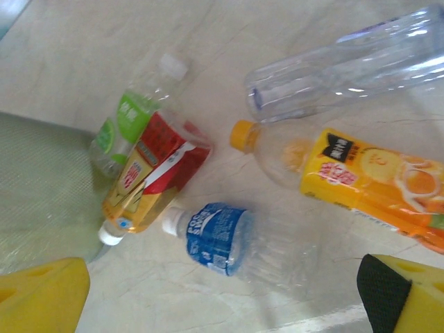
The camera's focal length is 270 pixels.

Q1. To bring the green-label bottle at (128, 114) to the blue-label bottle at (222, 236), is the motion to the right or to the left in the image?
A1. right

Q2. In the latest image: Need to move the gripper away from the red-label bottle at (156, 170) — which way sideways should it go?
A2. right

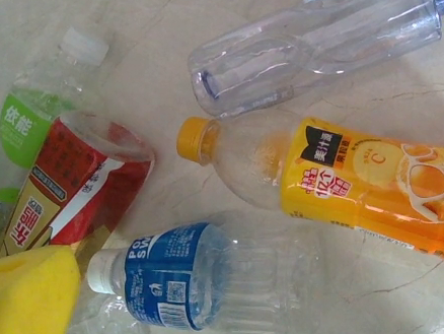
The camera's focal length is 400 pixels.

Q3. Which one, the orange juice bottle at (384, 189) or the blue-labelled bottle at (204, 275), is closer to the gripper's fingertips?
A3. the orange juice bottle

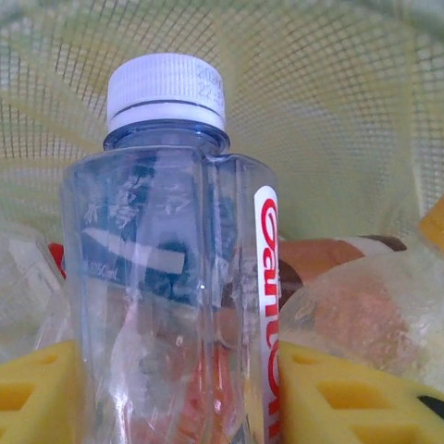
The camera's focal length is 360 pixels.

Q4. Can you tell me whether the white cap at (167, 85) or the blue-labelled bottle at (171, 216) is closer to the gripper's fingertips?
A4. the blue-labelled bottle

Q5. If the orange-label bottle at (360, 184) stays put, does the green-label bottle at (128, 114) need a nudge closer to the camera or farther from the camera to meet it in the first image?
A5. closer

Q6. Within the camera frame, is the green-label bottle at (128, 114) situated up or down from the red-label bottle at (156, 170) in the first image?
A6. up

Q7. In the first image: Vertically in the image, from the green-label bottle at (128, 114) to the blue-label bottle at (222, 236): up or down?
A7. down

